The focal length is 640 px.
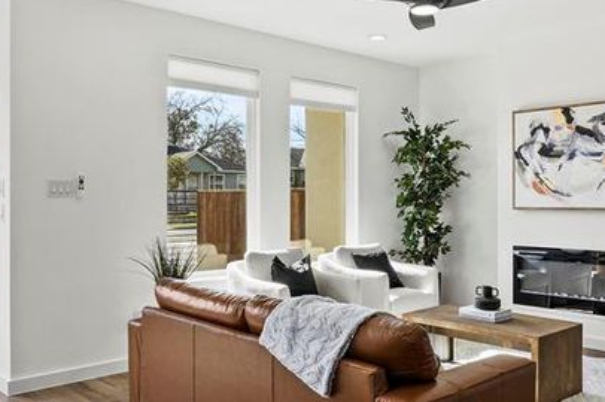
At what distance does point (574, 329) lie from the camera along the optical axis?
3.98 meters

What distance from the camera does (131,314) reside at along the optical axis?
5070mm

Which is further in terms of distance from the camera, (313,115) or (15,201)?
(313,115)

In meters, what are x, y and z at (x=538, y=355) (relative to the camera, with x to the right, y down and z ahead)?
(1.43, 0.93, 3.72)

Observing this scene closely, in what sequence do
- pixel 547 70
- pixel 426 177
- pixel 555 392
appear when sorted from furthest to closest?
pixel 426 177
pixel 547 70
pixel 555 392

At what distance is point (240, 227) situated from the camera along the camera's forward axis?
19.3ft

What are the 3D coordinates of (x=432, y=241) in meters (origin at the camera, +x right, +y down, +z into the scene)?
(1.38, 0.43, 6.57)

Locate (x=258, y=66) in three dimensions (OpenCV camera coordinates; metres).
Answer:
(-0.37, -1.21, 5.85)

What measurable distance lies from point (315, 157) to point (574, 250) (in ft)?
8.74

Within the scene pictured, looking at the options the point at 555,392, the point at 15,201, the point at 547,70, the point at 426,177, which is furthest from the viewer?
the point at 426,177

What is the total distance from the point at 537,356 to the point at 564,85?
2.77m

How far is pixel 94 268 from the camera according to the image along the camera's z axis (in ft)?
16.0

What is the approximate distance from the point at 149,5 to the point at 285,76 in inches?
56.0

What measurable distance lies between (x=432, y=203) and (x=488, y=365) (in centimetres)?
406

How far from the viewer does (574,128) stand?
5.34 meters

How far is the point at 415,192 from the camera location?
6.61m

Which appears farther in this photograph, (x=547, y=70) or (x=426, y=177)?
(x=426, y=177)

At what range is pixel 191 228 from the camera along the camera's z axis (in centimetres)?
557

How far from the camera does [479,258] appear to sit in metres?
6.56

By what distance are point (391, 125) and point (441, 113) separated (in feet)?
1.90

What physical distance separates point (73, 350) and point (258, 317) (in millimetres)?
2416

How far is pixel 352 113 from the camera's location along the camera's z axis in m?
6.74
